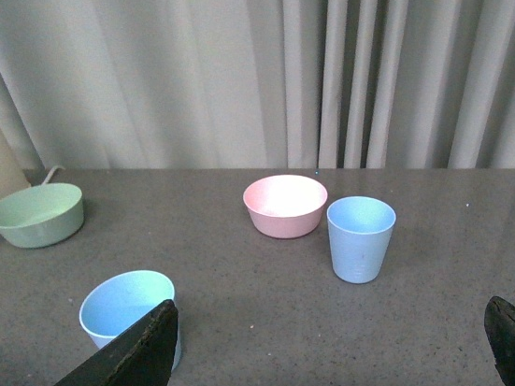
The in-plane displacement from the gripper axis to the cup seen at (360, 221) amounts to 66 millimetres to the right and 156 millimetres down.
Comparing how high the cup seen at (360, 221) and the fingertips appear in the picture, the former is higher.
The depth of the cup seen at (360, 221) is 460 millimetres.
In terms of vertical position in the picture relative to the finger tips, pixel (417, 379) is further down.
